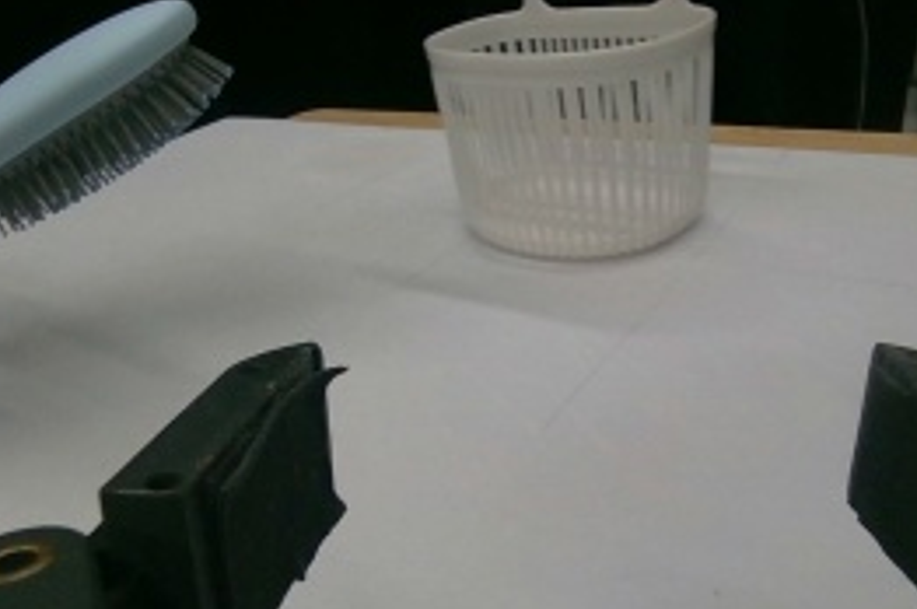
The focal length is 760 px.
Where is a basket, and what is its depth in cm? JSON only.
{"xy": [572, 85], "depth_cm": 30.2}
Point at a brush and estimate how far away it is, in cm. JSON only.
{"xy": [117, 89], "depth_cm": 26.7}
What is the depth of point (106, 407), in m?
0.302
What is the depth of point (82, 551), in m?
0.064
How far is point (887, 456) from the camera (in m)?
0.091
